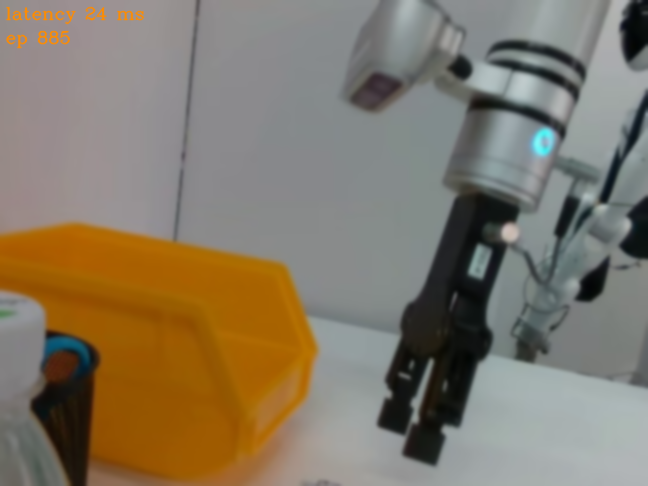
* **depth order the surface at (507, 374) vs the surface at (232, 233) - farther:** the surface at (232, 233)
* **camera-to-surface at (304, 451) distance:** 20 inches
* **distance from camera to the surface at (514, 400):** 26 inches
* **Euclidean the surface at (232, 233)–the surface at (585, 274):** 51 inches
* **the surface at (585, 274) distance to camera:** 75 inches
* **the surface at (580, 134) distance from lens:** 91 inches
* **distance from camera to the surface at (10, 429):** 6 inches
